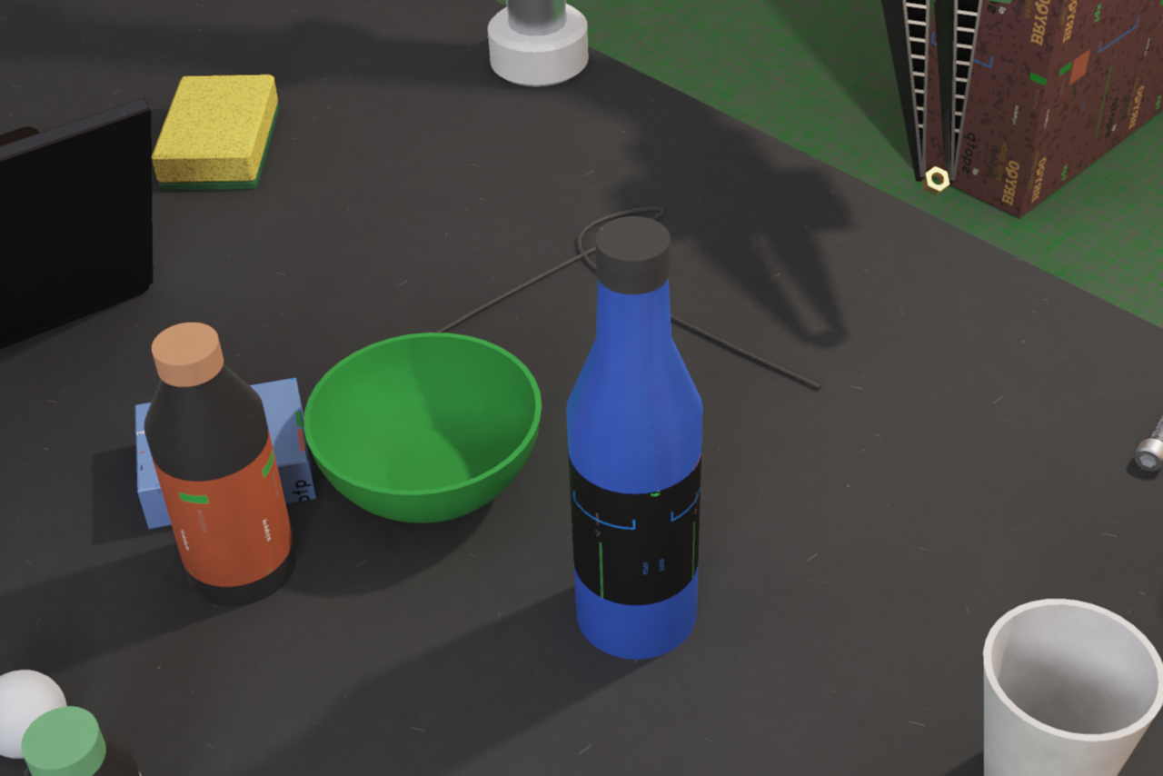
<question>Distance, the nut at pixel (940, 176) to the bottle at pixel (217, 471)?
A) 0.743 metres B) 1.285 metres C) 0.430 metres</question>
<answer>C) 0.430 metres</answer>
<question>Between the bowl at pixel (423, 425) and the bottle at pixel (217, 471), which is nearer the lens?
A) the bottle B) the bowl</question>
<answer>A) the bottle</answer>
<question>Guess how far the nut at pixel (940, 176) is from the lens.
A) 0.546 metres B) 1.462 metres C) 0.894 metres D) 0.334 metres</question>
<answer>C) 0.894 metres</answer>
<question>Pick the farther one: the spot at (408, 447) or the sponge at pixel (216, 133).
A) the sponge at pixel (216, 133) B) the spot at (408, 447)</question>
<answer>A) the sponge at pixel (216, 133)</answer>
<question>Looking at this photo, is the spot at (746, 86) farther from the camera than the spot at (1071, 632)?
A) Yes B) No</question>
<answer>A) Yes</answer>
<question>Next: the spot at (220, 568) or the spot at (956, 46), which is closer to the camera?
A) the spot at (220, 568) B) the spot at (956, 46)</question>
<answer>A) the spot at (220, 568)</answer>
